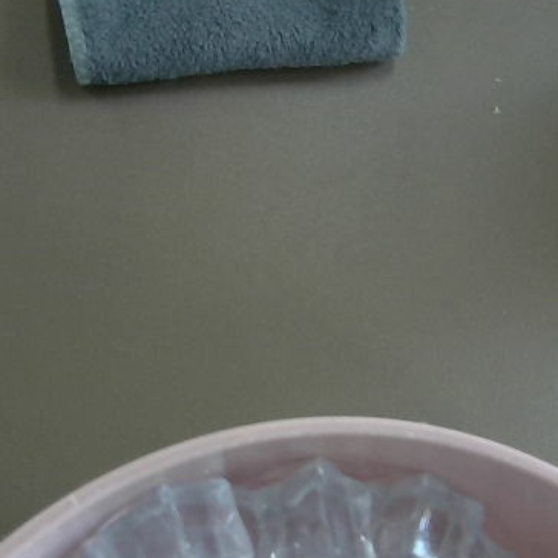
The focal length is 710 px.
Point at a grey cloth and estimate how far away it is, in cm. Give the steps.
Position in the image: (232, 26)
Edge pixels: (62, 33), (405, 33)
Size in the image = 405 - 62 = 343 px
Real size ~ 12.3 cm
Distance from the camera = focal length * real size / size in the image = 710 * 12.3 / 343 = 25.5 cm
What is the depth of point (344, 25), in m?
0.26
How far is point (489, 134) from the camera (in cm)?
27.1
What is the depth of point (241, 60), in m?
0.25
